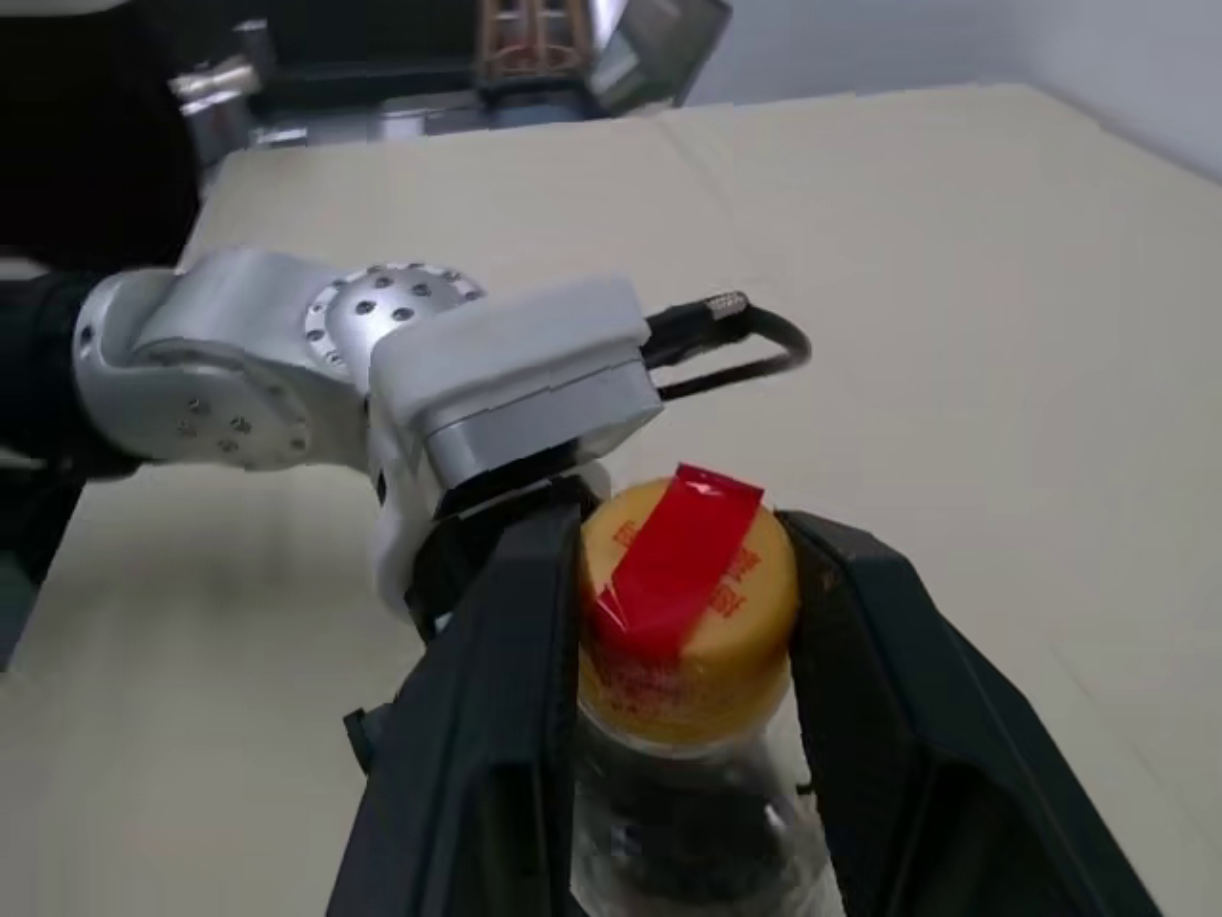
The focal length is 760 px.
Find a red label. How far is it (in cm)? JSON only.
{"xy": [659, 591], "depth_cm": 8.6}
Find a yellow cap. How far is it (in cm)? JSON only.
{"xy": [728, 682], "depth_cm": 8.4}
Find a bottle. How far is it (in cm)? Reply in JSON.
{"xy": [697, 759], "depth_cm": 10.0}
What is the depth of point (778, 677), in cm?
9.0
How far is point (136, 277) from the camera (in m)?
0.222
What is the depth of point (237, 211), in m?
0.576
